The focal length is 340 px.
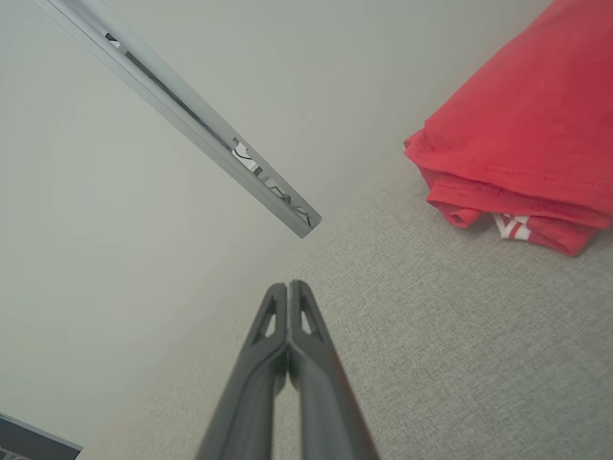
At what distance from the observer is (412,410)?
0.187m

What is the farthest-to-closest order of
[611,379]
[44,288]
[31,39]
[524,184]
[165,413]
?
1. [44,288]
2. [31,39]
3. [165,413]
4. [524,184]
5. [611,379]

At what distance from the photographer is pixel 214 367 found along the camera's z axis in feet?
1.202

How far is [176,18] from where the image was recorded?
610mm

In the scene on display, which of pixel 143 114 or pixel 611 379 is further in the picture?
pixel 143 114

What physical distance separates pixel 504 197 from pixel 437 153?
7.9 centimetres

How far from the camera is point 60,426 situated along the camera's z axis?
2.789 ft

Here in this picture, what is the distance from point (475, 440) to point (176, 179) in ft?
2.231

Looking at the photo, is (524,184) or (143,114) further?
(143,114)

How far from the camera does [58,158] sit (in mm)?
644

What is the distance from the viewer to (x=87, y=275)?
72.7cm

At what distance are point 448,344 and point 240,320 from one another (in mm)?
272

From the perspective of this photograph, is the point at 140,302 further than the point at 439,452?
Yes

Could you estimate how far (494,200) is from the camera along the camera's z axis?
0.797 feet

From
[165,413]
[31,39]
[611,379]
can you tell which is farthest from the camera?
[31,39]

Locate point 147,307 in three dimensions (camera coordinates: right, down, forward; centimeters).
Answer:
(-38.5, 18.8, 77.9)

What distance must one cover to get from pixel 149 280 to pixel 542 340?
76.3cm

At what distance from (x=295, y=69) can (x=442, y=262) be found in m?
0.545

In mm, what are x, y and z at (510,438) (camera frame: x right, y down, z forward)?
(96, 97, 152)

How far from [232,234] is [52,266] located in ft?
1.329

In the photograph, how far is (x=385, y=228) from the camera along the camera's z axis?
0.329 m

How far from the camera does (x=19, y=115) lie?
0.608 metres

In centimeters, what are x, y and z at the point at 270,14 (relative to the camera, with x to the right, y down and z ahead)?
(-6.6, -38.4, 62.9)
